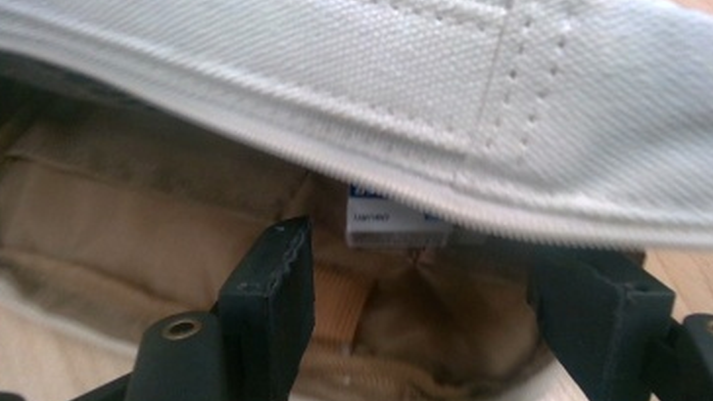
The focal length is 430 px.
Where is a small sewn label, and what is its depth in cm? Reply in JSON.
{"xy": [392, 218], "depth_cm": 12.9}
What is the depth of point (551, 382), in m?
0.123
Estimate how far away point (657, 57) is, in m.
0.061
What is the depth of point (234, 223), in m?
0.142
